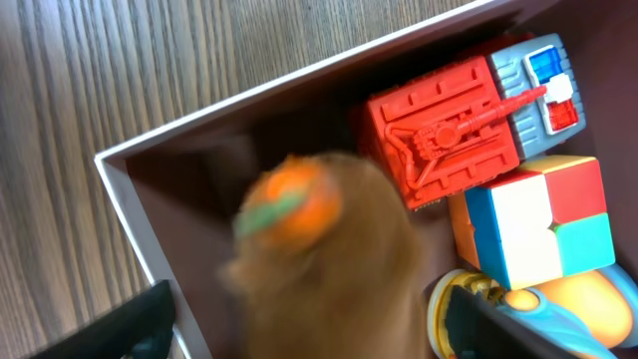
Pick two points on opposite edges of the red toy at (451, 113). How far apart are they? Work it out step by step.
Real span ≈ 4.7 cm
Opposite edges: (435, 73), (479, 184)
Span in pixels = √((479 − 435)² + (184 − 73)²) = 119 px
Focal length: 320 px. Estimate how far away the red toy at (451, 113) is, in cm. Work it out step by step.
Depth = focal length × real span ÷ span in pixels = 320 × 4.7 ÷ 119 = 12.6 cm
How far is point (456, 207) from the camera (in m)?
0.18
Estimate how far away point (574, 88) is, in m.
0.12
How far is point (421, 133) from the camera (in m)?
0.12
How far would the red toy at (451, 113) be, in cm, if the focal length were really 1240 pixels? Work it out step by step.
Depth = focal length × real span ÷ span in pixels = 1240 × 4.7 ÷ 119 = 49.0 cm
